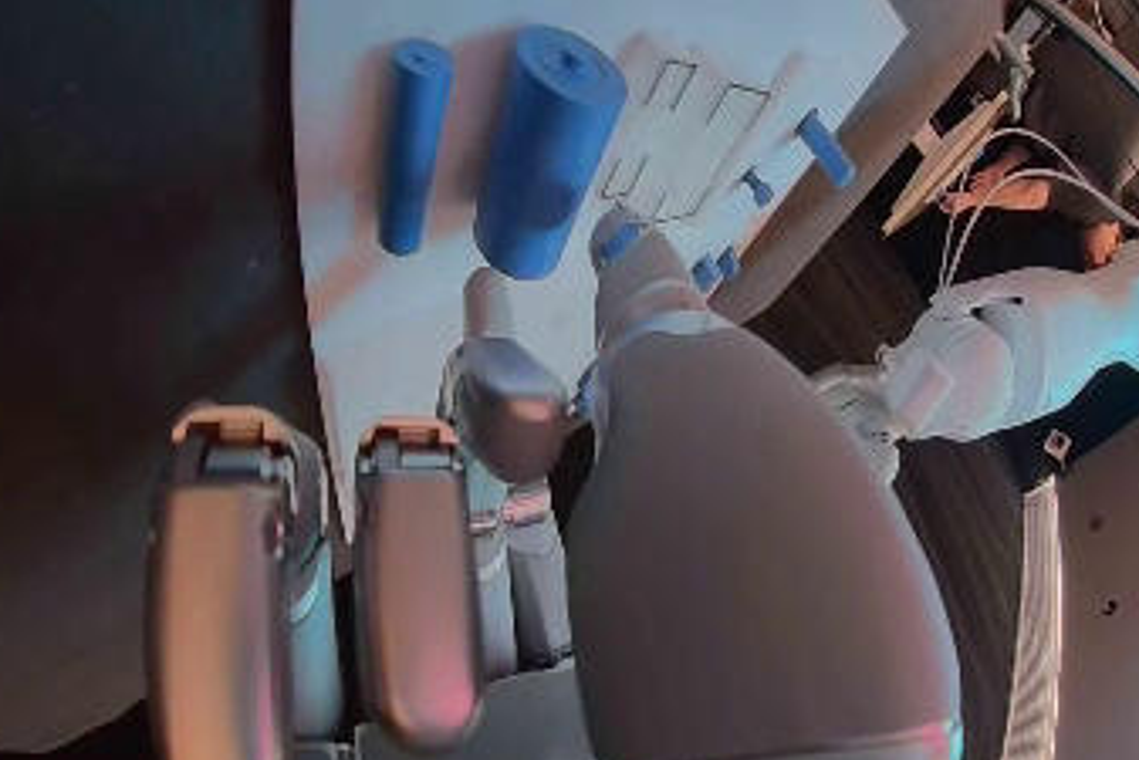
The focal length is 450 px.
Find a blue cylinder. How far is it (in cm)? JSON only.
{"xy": [562, 106], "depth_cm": 10.3}
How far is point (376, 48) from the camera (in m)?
0.09
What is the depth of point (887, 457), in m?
0.35
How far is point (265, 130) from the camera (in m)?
0.09
